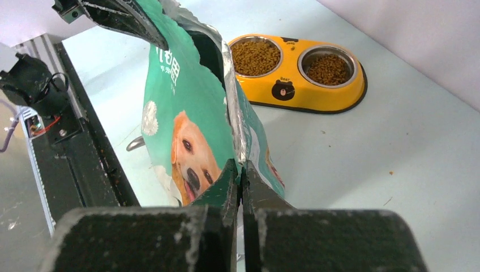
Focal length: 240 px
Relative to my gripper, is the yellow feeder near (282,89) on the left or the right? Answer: Right
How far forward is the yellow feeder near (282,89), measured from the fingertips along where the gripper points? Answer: Approx. 34.2 cm
